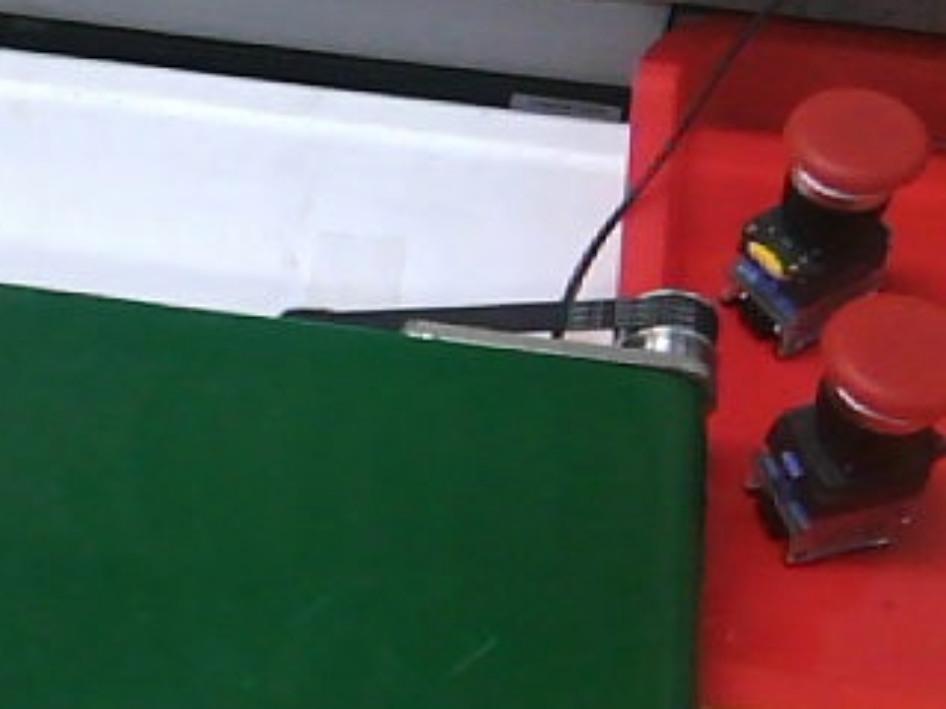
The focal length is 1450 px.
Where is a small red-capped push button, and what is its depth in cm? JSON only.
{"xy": [900, 355], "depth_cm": 35.7}
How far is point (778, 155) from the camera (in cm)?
50.1
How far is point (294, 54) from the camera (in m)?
0.533
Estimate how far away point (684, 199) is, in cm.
48.8
